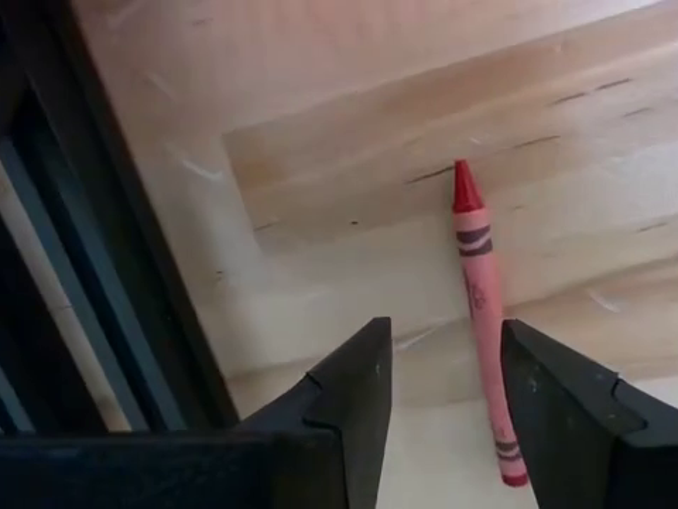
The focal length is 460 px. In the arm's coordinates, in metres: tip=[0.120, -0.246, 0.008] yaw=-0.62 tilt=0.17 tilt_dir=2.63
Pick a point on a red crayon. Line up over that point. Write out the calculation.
Red crayon: at (469, 212)
Spot straight below the gripper: (455, 300)
Gap right in the picture: about 0.003 m
Gap up in the picture: about 0.025 m
Picture right, in the arm's axes = (cos(yaw), sin(yaw)) = (cos(-0.62), sin(-0.62)) = (0.814, -0.581)
Picture up, in the arm's axes = (-sin(yaw), cos(yaw)) = (0.581, 0.814)
Move = gap right * picture right + gap up * picture up = 0.003 * (0.814, -0.581) + 0.025 * (0.581, 0.814) = (0.017, 0.019) m
Target = tip + move = (0.120, -0.246) + (0.017, 0.019) = (0.137, -0.227) m
Distance to move = sqrt(0.017^2 + 0.019^2) = 0.025 m
Lined up before moving (within 0.02 m)? 0.025 >= 0.02, so no
